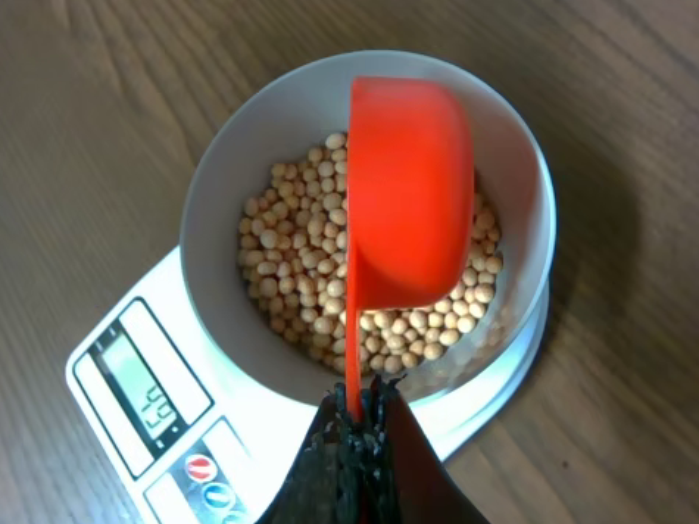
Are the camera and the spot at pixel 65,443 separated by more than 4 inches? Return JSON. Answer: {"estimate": true}
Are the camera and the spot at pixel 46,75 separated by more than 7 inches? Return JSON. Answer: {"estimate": true}
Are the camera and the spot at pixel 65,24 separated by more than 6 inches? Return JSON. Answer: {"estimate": true}
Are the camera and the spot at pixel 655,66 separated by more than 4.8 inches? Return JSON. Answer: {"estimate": true}
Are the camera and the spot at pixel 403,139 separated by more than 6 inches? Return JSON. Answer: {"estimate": false}
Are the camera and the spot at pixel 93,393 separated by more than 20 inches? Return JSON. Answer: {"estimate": false}
